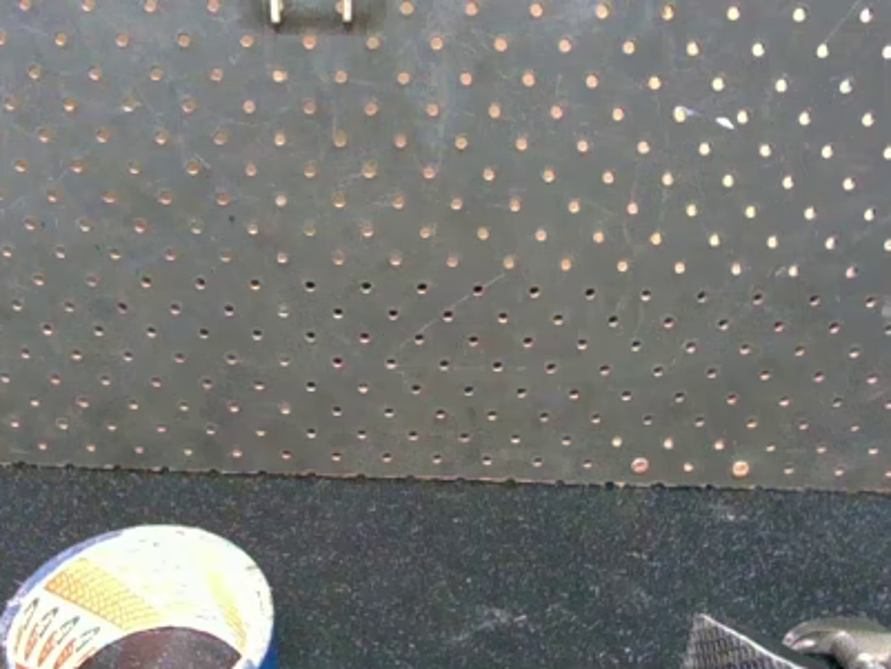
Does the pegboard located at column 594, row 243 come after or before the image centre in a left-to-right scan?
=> after
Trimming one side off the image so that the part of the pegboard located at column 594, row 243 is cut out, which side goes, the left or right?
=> right
